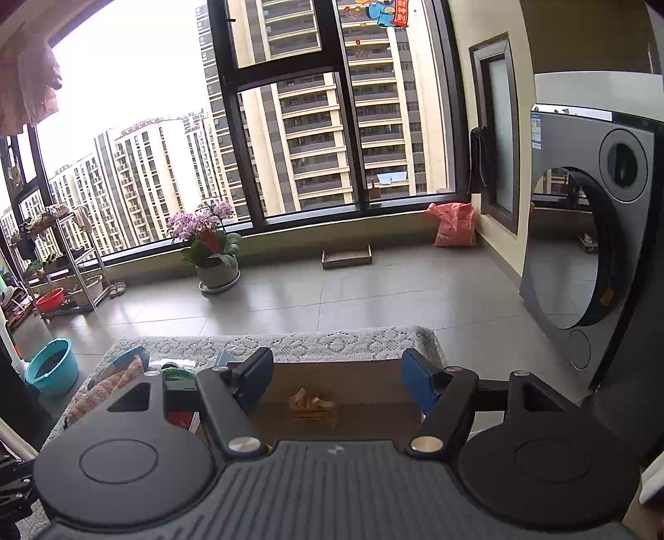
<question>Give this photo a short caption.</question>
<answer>Robot's view of a sunlit balcony laundry area</answer>
<question>Could you check if the spot at (389, 249) is closer to the camera than 84 centimetres?</question>
<answer>Nope.</answer>
<question>Which lies at the greater depth: the potted pink orchid seen at (210, 241) or the spot at (490, 163)?</question>
<answer>The potted pink orchid seen at (210, 241).</answer>
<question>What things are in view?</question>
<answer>A front-loading washer, a potted flowering plant, a reddish-pink bag, a blue basin, a metal rack and large windows are in view, along with the robot's gripper.</answer>
<question>Say the depth of the grey tiled floor seen at (374, 299). (Unit: cm) Round it. Say it as you would aloud.</question>
<answer>One hundred forty-six centimetres.</answer>
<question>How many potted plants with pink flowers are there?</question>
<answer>Just one</answer>
<question>I want the depth gap: how far behind the grey front-loading washing machine seen at (589, 249) is the pink plastic bag seen at (455, 224) in cm? Round it. Say it as you would aloud.</question>
<answer>One hundred ten centimetres.</answer>
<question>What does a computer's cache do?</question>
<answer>It keeps frequently used data close at hand so it can be reached faster.</answer>
